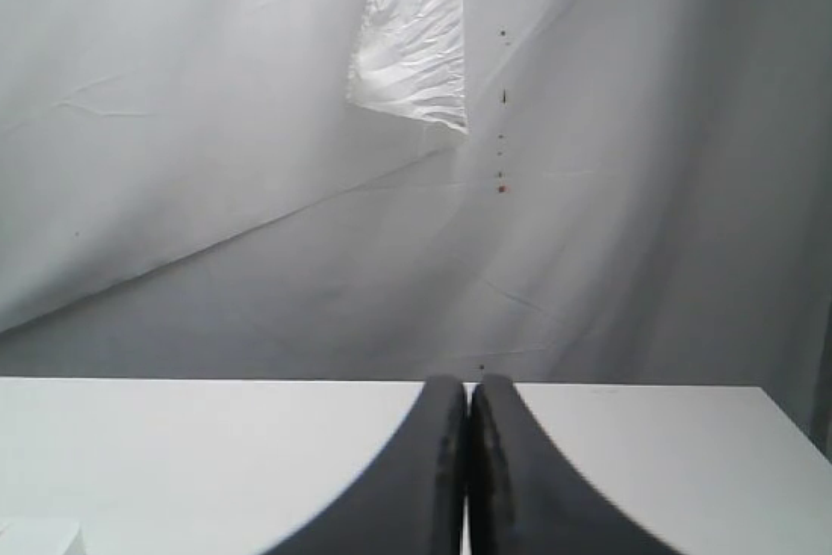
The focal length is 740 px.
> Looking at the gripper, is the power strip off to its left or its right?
Left
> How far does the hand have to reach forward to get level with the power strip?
Approx. 9 in
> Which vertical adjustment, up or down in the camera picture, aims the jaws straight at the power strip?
Down
